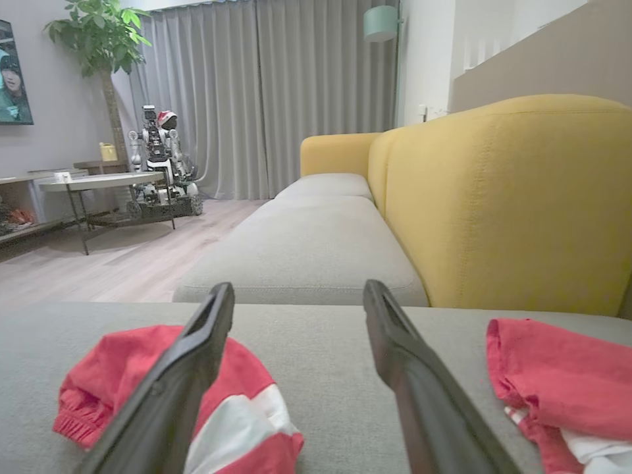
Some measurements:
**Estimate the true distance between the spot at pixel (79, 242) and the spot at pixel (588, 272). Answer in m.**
They're about 2.817 m apart.

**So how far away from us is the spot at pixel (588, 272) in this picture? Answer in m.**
Roughly 0.555 m from the viewpoint.

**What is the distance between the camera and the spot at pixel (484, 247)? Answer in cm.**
57.3 cm.

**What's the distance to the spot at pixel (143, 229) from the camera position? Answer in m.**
About 2.662 m from the camera.

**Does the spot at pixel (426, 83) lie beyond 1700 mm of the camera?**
Yes.

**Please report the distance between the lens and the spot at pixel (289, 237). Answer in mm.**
I'd say 896 mm.

